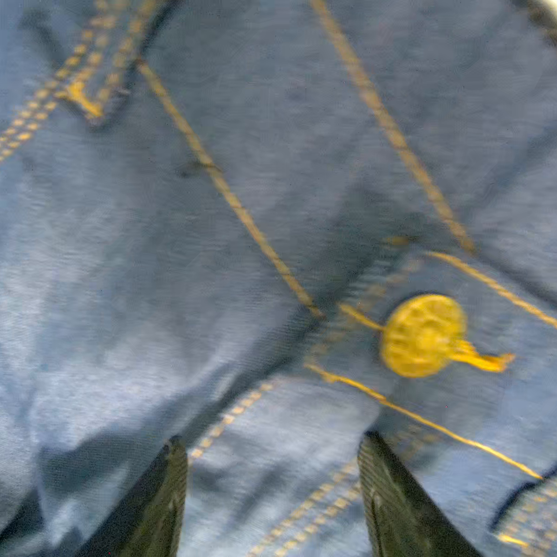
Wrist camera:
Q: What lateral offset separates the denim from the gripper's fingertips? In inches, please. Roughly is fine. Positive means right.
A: -3
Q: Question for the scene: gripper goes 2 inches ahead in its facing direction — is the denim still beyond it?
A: Nope
